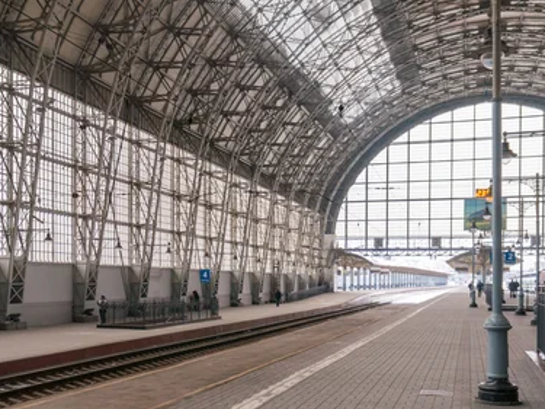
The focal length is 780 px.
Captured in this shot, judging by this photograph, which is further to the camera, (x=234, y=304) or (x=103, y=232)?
(x=234, y=304)

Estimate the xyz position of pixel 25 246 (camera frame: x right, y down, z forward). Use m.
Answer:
(-10.95, 1.87, 34.25)

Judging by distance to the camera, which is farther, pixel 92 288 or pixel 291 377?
pixel 92 288

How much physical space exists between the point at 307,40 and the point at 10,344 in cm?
3149

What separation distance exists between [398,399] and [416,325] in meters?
24.2

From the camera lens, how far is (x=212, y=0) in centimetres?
4064

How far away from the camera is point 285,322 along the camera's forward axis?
43.9m

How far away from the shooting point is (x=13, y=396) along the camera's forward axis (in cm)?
1636

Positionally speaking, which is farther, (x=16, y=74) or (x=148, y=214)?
(x=148, y=214)

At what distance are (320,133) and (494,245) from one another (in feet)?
193

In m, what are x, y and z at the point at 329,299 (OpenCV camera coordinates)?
(5.68, 9.52, 79.29)

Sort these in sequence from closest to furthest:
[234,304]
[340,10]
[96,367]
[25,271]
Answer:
1. [96,367]
2. [25,271]
3. [340,10]
4. [234,304]

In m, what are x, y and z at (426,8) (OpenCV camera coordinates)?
(11.39, -14.54, 58.74)

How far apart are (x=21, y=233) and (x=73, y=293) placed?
523 centimetres

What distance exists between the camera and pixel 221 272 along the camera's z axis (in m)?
61.5

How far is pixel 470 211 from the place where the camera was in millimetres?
74883

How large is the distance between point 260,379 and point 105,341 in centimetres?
1184

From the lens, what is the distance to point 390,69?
7278 cm

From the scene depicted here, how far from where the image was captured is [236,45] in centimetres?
4785

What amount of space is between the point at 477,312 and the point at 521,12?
2576cm

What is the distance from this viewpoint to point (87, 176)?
41103mm

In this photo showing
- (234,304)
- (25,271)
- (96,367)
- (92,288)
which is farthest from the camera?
(234,304)

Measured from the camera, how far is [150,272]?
47.6 m
